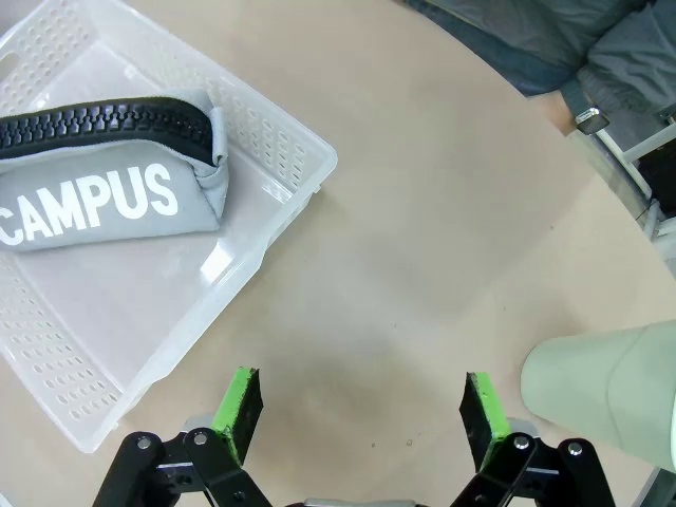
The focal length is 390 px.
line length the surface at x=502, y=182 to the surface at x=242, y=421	24.0 cm
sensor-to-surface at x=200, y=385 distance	23.8 cm
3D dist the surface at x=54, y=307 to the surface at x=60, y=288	1.6 cm
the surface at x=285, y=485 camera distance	22.6 cm
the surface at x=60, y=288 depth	24.4 cm
